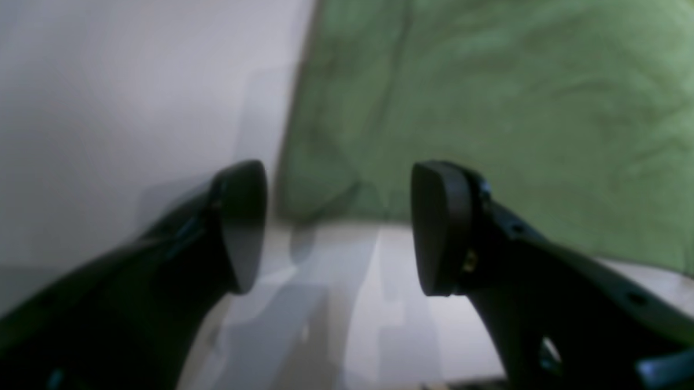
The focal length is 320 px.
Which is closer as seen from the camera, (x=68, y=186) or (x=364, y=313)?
(x=68, y=186)

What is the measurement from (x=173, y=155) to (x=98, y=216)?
32 millimetres

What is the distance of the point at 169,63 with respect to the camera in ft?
0.368

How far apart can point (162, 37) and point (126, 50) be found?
13 millimetres

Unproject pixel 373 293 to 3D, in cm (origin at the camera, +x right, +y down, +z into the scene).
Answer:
(1.1, 4.2, 13.5)

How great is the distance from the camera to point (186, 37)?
0.374 feet

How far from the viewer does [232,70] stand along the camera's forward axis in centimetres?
11.9

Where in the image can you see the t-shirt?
(490, 100)

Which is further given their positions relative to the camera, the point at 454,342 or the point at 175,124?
the point at 454,342

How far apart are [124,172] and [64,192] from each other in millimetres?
19

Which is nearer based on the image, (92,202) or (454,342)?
(92,202)

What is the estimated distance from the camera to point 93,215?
104 millimetres

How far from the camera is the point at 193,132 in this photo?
11.5 centimetres

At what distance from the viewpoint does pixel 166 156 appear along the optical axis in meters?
0.112

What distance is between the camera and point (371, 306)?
13.5 cm

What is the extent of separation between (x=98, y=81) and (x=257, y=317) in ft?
0.330

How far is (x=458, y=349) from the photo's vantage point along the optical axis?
0.148 metres

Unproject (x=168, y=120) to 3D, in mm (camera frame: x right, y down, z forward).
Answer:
(-64, -27, 112)
